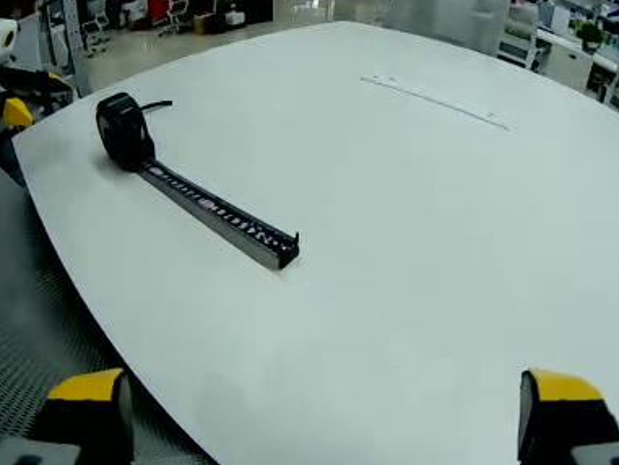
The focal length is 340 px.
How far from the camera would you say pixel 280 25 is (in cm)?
406.7

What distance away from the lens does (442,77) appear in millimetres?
671

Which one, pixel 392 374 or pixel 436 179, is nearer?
pixel 392 374

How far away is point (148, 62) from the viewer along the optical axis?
10.163ft

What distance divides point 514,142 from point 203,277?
482mm

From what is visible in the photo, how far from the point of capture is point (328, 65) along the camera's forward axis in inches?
26.53

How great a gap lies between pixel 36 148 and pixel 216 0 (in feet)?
15.463

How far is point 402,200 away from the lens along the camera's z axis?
341 millimetres

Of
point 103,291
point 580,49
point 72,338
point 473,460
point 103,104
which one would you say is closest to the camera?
point 473,460

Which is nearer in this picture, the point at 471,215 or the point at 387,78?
the point at 471,215

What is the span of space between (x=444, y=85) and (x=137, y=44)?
4.779 metres

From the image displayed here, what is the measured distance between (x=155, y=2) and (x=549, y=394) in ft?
19.295

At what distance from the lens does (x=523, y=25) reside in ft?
6.842

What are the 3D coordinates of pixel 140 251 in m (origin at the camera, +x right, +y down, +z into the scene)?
(-0.153, 0.018, 0.285)

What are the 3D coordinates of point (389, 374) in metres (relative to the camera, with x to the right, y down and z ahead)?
(0.051, 0.095, 0.209)

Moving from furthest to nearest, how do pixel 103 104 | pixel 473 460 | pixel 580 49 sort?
pixel 580 49 → pixel 103 104 → pixel 473 460

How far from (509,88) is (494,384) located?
738 mm

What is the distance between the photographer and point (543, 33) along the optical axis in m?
2.176

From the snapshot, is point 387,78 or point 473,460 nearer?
point 473,460

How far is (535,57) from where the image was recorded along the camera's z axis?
2179 millimetres

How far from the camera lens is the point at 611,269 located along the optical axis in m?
0.267

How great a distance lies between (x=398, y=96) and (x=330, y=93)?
121 millimetres

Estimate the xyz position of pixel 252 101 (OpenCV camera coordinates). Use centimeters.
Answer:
(-9.4, -21.0, 52.2)
